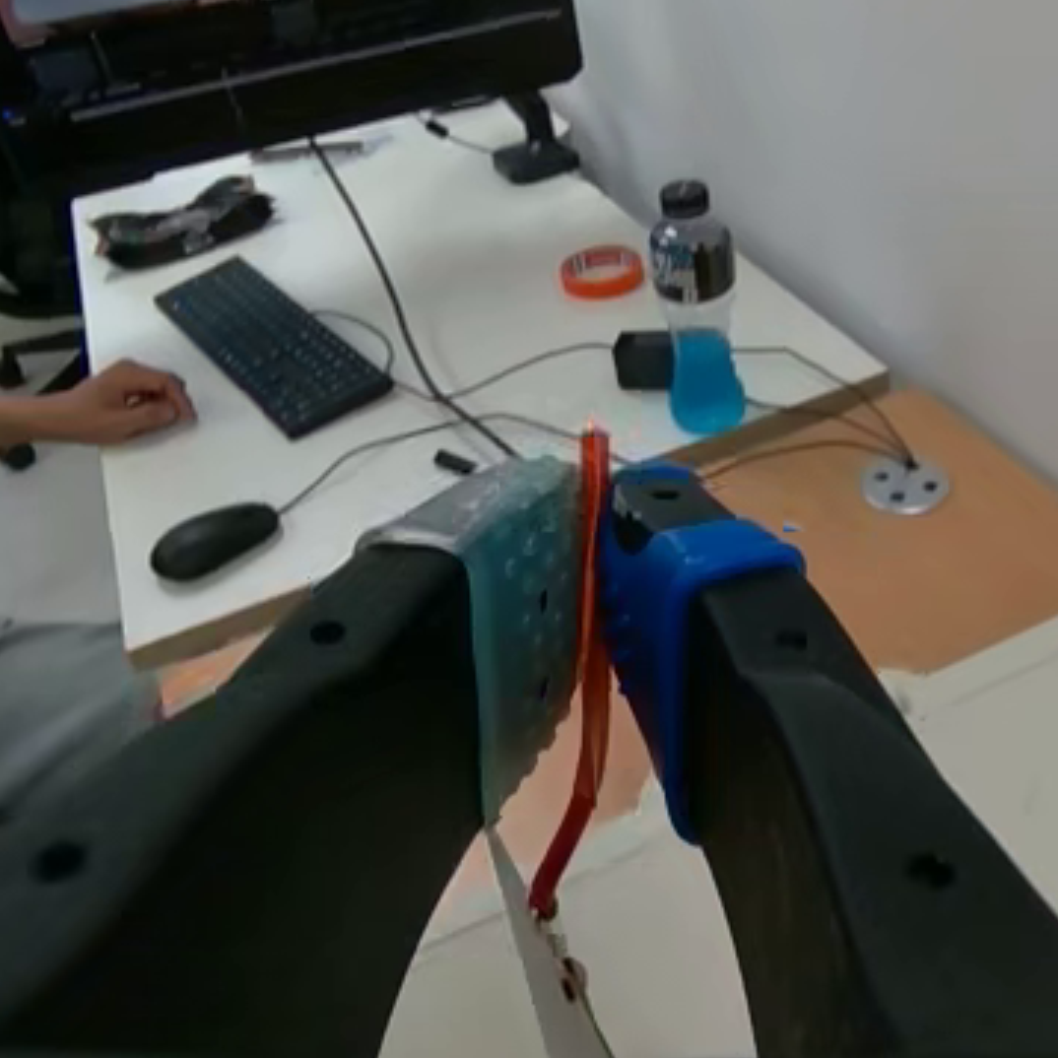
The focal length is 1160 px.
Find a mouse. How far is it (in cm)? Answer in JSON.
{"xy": [220, 536], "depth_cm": 96.4}
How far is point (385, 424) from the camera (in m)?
1.112
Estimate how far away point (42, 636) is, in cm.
112.4
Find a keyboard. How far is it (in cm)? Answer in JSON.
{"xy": [246, 323], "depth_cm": 127.9}
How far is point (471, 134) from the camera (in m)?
1.711
